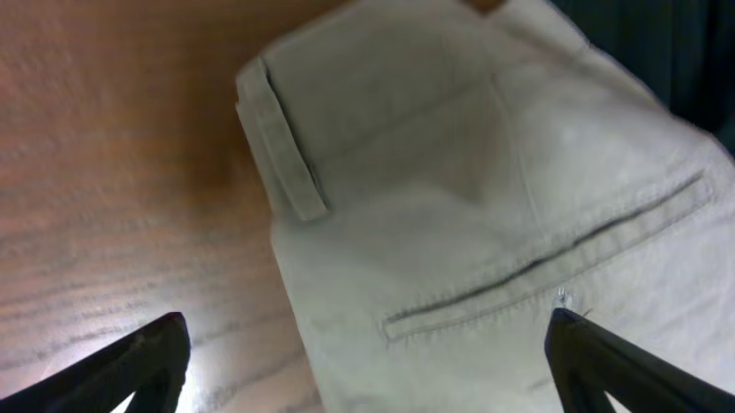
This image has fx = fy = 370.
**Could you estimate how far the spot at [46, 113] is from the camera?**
0.125 metres or so.

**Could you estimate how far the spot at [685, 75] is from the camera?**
0.186 metres or so.

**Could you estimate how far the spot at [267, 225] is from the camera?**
0.154 metres or so.

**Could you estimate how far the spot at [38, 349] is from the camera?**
0.133 metres or so.

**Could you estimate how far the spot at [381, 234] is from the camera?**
0.132 metres or so.

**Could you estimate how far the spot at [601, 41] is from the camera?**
0.170 metres or so.

